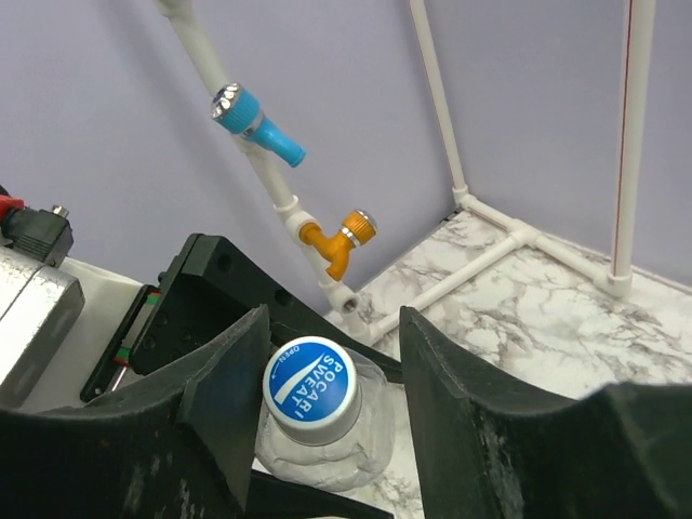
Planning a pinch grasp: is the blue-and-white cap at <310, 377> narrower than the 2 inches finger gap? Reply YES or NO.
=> YES
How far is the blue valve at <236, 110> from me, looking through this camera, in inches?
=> 13.9 inches
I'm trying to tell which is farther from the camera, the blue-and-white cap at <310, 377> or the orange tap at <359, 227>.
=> the orange tap
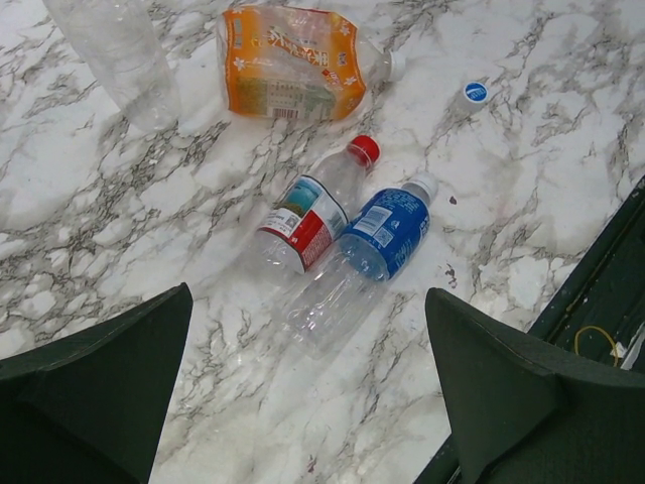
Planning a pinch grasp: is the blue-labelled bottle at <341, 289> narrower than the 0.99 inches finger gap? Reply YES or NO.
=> NO
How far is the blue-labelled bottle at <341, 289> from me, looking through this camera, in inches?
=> 15.3 inches
